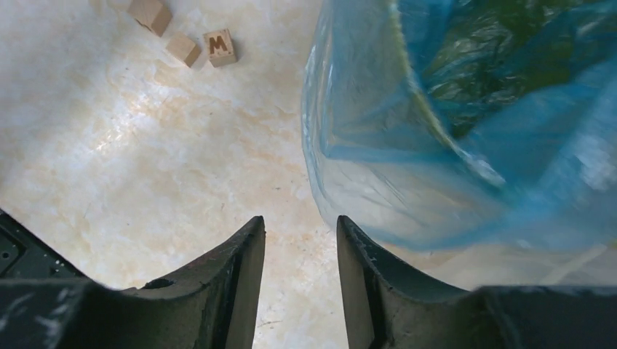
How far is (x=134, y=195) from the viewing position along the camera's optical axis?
37.6 cm

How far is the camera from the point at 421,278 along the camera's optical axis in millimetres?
76

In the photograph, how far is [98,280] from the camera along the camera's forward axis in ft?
1.23

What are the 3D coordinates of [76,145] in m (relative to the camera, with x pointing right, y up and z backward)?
(-0.275, 0.037, -0.367)

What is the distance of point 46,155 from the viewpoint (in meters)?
0.36

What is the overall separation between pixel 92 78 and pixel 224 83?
0.503 feet

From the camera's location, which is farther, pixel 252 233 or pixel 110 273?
pixel 110 273

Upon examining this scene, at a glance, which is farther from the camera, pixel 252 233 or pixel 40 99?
pixel 40 99

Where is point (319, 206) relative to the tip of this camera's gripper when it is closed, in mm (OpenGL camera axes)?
(18, -18, -250)

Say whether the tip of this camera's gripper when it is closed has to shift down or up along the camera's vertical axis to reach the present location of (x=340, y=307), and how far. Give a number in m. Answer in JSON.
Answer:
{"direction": "down", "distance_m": 0.151}

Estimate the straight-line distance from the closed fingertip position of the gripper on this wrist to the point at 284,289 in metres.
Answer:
0.28

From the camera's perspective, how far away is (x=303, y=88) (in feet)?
1.29

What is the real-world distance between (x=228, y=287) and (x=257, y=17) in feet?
1.25

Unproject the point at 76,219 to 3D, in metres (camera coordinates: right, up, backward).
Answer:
(-0.276, -0.051, -0.370)

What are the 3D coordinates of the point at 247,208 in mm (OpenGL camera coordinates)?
(-76, -39, -391)

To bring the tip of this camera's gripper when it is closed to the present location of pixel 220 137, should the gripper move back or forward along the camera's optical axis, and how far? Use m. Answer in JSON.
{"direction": "forward", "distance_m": 0.236}

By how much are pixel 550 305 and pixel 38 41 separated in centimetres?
49.8

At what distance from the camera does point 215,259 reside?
0.09 meters

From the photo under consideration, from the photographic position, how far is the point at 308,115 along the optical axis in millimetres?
390

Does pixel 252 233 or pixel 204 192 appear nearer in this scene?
pixel 252 233

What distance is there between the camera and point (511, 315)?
3.1 centimetres

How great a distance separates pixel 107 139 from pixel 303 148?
23.5cm

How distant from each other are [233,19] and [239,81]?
0.246 ft

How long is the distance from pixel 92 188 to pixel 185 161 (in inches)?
4.45

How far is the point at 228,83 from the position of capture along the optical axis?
15.09 inches
